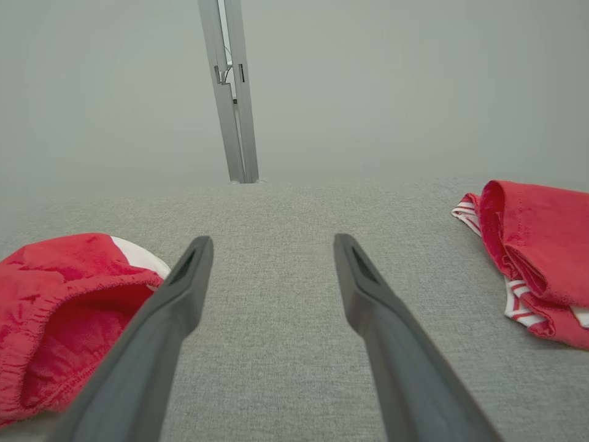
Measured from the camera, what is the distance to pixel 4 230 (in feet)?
1.13

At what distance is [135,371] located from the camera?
5.8 cm

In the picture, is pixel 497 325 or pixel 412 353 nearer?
pixel 412 353

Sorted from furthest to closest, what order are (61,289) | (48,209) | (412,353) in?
(48,209)
(61,289)
(412,353)

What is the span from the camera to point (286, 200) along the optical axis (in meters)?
0.39

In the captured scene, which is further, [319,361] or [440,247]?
[440,247]

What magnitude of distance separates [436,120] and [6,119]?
101.9cm

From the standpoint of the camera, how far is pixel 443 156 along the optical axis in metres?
0.72

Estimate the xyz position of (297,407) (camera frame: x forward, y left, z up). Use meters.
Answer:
(0.176, -0.002, -0.109)

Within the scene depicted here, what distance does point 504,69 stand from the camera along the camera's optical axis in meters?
0.63

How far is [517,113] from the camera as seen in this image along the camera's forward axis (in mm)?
675

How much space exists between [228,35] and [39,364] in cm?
62.7

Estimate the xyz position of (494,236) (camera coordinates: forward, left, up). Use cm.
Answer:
(28.2, -17.4, -1.3)

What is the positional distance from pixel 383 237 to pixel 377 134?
454 millimetres

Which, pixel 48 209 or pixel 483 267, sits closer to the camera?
pixel 483 267

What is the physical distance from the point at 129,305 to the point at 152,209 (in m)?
0.20

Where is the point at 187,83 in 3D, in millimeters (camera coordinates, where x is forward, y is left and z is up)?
(633, 232, 299)

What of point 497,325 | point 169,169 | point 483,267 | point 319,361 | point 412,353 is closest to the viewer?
point 412,353

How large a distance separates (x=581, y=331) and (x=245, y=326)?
220mm

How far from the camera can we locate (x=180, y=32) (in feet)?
1.91

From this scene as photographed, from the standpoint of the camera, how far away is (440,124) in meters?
0.69

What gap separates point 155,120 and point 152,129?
25 millimetres

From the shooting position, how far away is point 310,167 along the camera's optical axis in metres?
0.74
